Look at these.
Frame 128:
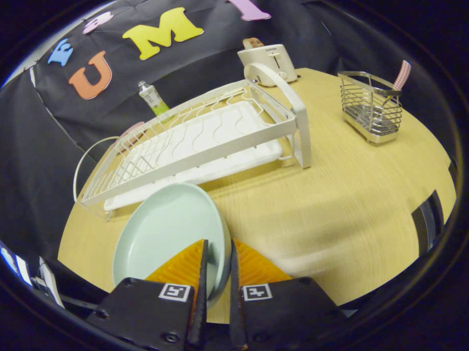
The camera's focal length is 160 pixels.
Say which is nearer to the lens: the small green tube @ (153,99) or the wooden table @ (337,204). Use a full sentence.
For the small green tube @ (153,99) versus the wooden table @ (337,204), closer to the camera is the wooden table.

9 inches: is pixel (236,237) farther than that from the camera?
No.

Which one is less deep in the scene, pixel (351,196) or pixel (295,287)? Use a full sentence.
Of pixel (351,196) and pixel (295,287), the camera is closer to pixel (295,287).

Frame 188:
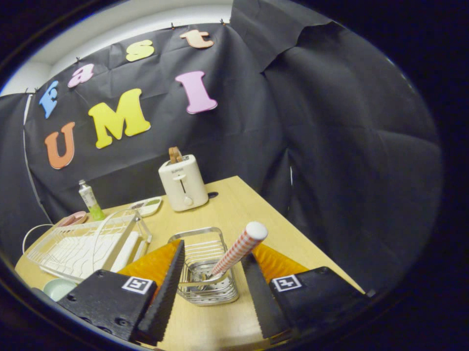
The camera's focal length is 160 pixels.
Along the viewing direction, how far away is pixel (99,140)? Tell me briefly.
Along the camera's viewing axis, pixel (99,140) is 23.8 inches out.

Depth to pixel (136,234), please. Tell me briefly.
Pixel (136,234) sits 12.6 inches from the camera.

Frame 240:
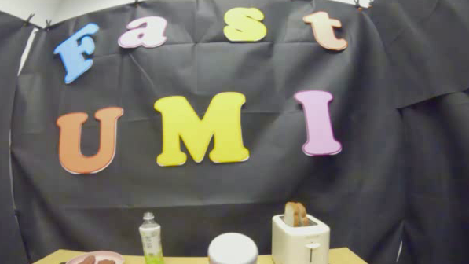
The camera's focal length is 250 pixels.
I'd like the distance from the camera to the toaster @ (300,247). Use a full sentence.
The camera sees the toaster @ (300,247) at a depth of 21.6 inches.

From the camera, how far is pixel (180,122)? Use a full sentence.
In this image, the depth of pixel (180,122) is roughly 38.4 inches.

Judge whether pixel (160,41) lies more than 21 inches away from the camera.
Yes.

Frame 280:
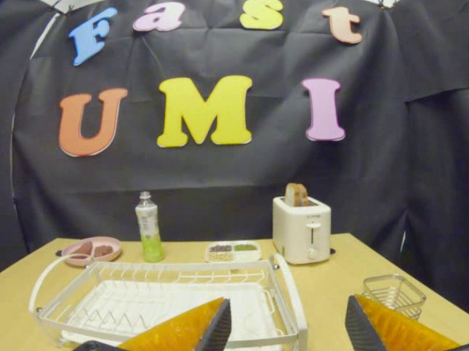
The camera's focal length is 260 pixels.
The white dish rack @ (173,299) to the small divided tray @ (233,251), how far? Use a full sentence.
Measured in 3D, the distance from the white dish rack @ (173,299) to the small divided tray @ (233,251) is 11.5 inches.

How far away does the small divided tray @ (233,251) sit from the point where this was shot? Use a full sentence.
From the lens, the small divided tray @ (233,251) is about 27.5 inches away.

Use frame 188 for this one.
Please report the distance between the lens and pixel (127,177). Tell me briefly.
The scene depth at pixel (127,177) is 27.1 inches.

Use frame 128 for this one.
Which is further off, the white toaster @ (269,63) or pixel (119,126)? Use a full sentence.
Depth comparison of the white toaster @ (269,63) and pixel (119,126): the farther is pixel (119,126).

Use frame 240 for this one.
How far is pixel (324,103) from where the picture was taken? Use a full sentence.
Seen from the camera, pixel (324,103) lies at a depth of 40.6 inches.

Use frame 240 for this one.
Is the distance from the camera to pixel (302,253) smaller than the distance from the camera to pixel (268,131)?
Yes.

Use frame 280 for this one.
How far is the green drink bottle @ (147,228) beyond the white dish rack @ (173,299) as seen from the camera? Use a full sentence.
The additional distance from the camera to the green drink bottle @ (147,228), beyond the white dish rack @ (173,299), is 8.8 inches.

